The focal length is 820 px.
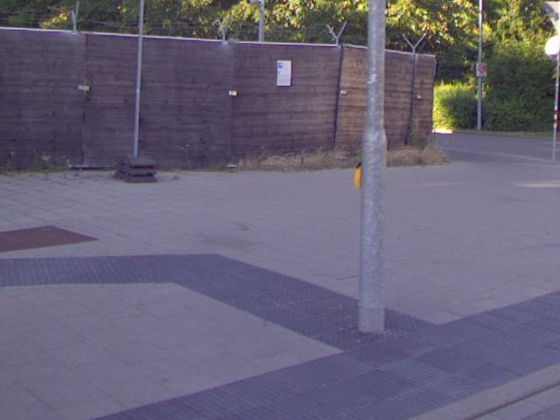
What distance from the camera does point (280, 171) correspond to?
13.4m

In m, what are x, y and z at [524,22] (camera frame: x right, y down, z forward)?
(10.50, -7.73, 34.96)

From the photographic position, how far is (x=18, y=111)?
484 inches

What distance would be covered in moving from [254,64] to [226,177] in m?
2.49

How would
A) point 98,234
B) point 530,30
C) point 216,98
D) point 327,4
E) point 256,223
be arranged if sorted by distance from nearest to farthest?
point 98,234 < point 256,223 < point 216,98 < point 327,4 < point 530,30

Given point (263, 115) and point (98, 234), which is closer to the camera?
point (98, 234)

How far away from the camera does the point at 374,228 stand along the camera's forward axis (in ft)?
28.7

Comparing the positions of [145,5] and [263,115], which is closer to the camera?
[263,115]

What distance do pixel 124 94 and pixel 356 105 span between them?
15.4 ft

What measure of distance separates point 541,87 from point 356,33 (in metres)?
19.9

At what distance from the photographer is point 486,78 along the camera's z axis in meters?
36.2

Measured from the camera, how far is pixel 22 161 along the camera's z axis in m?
12.4

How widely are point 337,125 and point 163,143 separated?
3554 mm

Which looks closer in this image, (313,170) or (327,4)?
(313,170)

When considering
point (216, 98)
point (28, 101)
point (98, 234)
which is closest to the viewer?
point (98, 234)

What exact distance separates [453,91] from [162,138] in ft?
83.6

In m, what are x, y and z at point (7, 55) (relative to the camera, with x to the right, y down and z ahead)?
(-4.10, -2.23, 12.09)

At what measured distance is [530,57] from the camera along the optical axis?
34786 millimetres

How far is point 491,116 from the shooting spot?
1391 inches

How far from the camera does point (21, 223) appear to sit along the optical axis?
8.15 metres

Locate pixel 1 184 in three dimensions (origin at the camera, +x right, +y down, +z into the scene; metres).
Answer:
(-3.69, -0.33, 10.79)

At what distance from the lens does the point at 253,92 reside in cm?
1405

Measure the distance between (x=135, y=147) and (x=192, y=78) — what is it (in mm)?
1533
